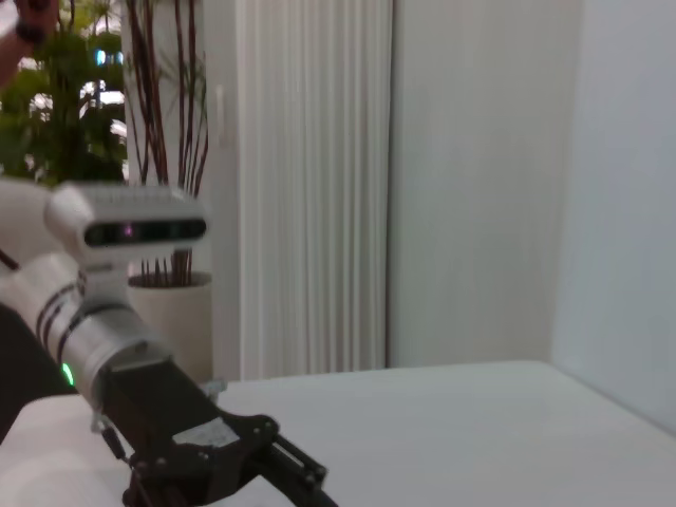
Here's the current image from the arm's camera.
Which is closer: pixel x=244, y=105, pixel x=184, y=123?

Pixel x=244, y=105 is in front.

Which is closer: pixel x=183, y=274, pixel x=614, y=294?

Pixel x=614, y=294 is in front.

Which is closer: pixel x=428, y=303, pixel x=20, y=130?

Pixel x=428, y=303 is in front.

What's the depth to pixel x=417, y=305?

Somewhere near 5.7 ft.

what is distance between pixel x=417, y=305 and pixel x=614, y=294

Roughly 3.6 ft in a straight line.

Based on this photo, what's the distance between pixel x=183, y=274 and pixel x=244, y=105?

I'd say 2.4 ft.

